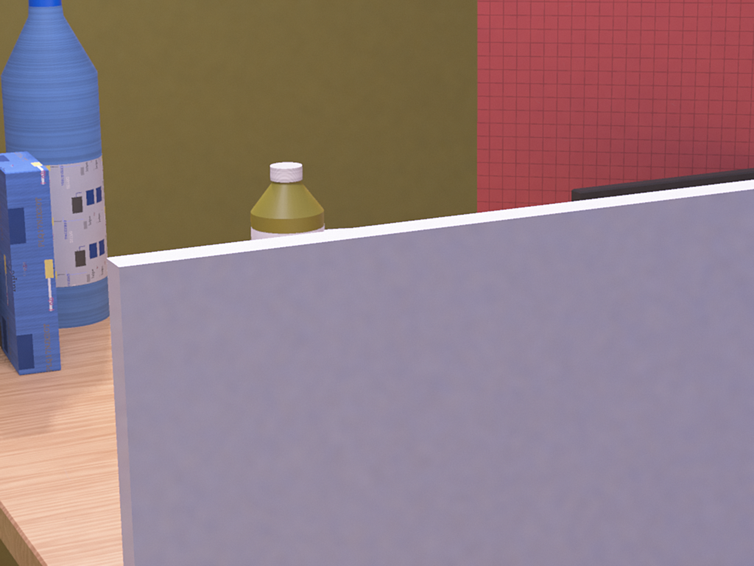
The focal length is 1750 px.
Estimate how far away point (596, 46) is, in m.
4.224
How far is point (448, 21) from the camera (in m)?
2.272
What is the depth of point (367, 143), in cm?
226.1
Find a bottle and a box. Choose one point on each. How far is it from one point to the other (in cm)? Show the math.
Bottle: pixel (66, 147), depth ≈ 159.6 cm
Box: pixel (27, 267), depth ≈ 147.8 cm
Offset across the image ≈ 11.1 cm
Depth offset = 159.6 - 147.8 = 11.8 cm
Distance = sqrt(offset across the image^2 + depth offset^2) = sqrt(11.1^2 + 11.8^2) = 16.2 cm
